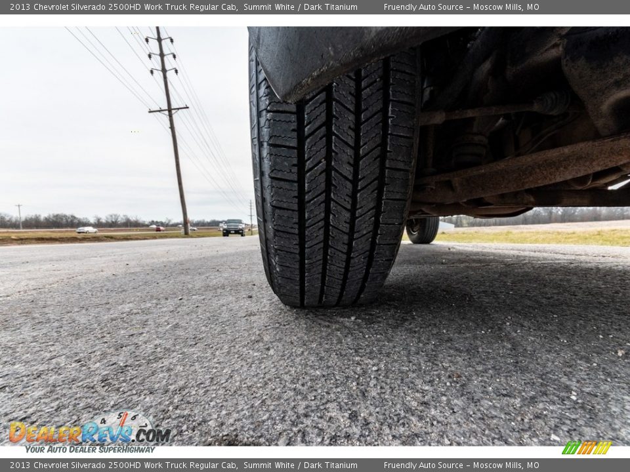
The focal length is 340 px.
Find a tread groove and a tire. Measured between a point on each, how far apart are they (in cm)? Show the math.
Tread groove: at (381, 176), depth ≈ 57.2 cm
Tire: at (334, 180), depth ≈ 56.9 cm
Difference across the image ≈ 8.1 cm
Depth difference = 57.2 − 56.9 = 0.3 cm
Total distance = √(difference across the image² + depth difference²) = √(8.1² + 0.3²) = 8.1 cm
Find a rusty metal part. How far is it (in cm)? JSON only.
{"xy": [537, 106], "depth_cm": 64.1}
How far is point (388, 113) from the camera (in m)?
0.537
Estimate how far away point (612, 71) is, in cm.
52.4
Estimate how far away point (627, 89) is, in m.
0.529
